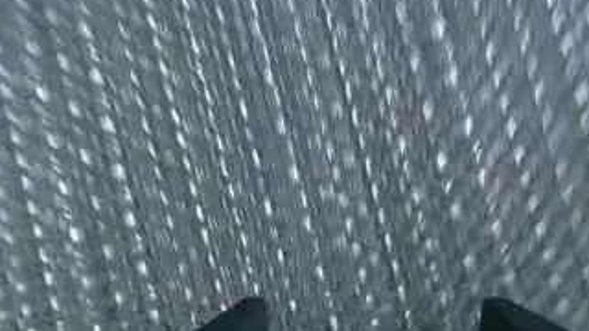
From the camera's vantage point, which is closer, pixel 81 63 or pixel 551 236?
pixel 551 236

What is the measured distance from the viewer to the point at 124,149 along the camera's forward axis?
13.2cm

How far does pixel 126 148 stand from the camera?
13.2 centimetres

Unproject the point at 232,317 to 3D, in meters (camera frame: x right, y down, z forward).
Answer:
(-0.010, 0.024, 0.093)

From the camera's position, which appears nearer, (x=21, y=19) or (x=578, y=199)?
(x=578, y=199)

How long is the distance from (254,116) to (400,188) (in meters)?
0.03

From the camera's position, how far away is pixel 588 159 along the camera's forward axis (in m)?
0.12

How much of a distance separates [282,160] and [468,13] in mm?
48

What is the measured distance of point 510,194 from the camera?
11.8 centimetres

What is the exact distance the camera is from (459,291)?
0.12 m

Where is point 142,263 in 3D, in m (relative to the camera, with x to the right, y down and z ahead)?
(-0.032, 0.021, 0.128)

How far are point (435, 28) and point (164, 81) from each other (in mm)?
58

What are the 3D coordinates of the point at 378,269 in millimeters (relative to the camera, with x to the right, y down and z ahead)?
(17, 21, 120)

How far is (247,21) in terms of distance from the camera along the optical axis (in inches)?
5.16

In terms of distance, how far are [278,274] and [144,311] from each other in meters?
0.03

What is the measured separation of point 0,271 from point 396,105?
3.65 inches

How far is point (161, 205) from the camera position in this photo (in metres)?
0.13

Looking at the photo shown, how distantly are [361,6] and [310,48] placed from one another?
0.01 metres

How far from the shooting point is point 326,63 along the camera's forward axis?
0.13 m

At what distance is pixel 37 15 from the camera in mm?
139

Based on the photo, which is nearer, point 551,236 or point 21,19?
point 551,236
